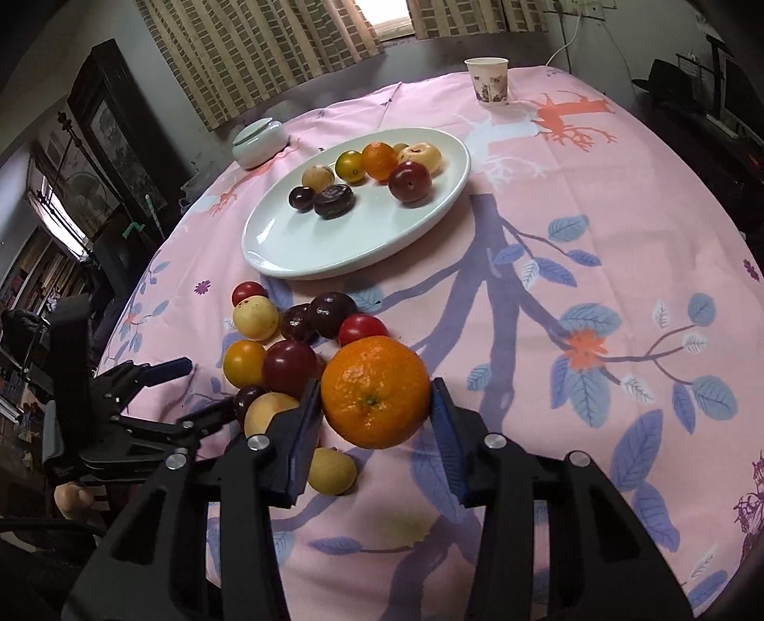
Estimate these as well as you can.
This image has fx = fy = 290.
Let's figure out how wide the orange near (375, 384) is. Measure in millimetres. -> Best guess: 42 mm.
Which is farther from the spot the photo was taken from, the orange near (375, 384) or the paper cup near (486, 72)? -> The paper cup is the more distant one.
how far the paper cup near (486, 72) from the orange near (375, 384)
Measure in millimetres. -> About 482 mm.
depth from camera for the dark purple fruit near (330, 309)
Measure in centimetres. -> Roughly 19.5 cm.
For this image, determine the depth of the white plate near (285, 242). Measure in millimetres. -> Its depth is about 305 mm.
